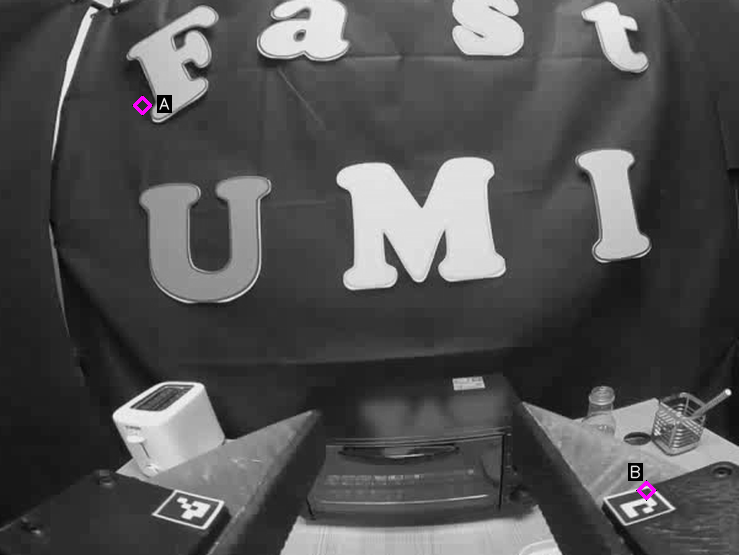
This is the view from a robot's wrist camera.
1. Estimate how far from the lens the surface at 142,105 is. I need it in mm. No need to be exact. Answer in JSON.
{"value_mm": 722}
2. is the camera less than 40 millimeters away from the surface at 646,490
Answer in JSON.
{"value": false}
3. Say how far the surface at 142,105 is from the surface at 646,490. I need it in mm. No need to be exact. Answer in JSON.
{"value_mm": 1025}
